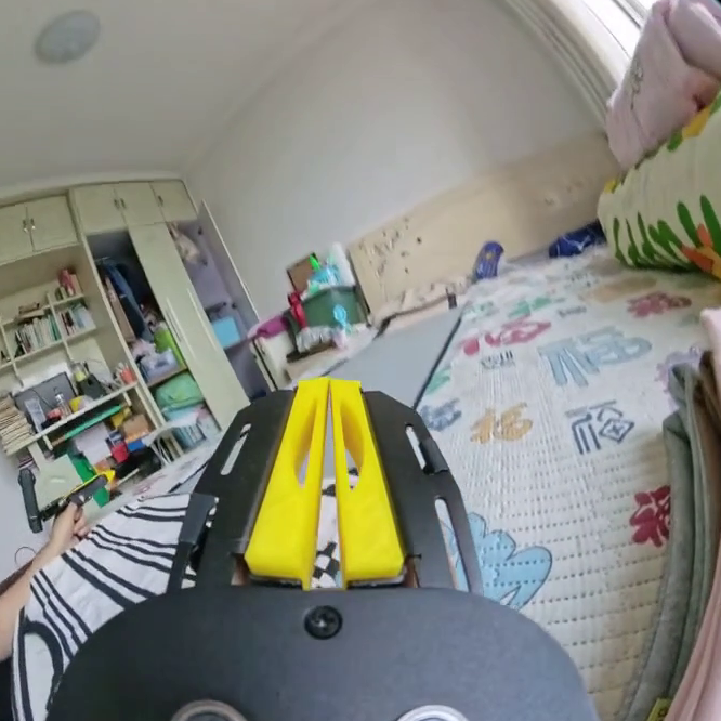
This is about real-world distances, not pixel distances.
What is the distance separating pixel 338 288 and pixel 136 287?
3258 millimetres

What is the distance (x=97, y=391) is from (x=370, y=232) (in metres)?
4.43

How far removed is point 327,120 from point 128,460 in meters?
5.64

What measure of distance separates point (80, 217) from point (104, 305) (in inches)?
60.86

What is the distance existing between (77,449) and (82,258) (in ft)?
9.43

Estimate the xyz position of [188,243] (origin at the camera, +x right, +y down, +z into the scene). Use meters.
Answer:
(-2.992, -2.185, 4.692)

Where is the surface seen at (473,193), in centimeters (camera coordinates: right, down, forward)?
(141.5, -203.2, 333.7)

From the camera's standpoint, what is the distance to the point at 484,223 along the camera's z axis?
3366 mm

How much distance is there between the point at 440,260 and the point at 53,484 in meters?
5.49

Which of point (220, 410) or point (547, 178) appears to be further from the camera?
point (220, 410)

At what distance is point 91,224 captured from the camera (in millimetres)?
3202

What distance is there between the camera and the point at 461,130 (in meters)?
3.12

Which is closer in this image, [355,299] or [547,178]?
[547,178]

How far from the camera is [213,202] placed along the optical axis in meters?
4.72

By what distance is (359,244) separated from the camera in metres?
4.08

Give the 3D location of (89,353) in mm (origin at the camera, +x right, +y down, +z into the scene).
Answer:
(-4172, -217, 3516)

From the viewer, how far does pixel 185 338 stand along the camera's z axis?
4.21 meters

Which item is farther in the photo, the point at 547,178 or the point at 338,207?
the point at 338,207

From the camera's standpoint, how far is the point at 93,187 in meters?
3.24

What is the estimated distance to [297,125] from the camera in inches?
149.61

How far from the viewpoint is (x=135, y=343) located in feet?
12.26
